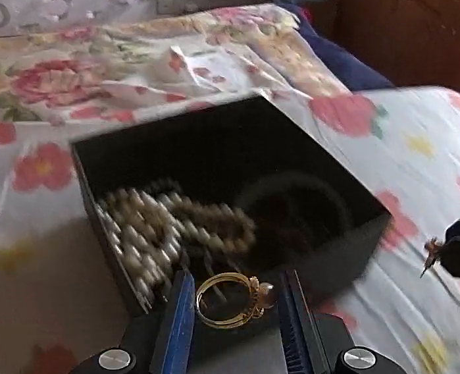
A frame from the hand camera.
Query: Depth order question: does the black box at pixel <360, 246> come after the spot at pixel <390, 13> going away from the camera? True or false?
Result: false
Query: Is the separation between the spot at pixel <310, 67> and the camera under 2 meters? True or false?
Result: true
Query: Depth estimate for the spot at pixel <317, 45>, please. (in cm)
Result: 117.8 centimeters
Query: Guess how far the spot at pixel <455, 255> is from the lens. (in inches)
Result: 5.2 inches
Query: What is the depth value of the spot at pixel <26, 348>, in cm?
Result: 17.8 centimeters
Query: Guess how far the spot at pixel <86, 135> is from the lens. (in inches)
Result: 8.5 inches
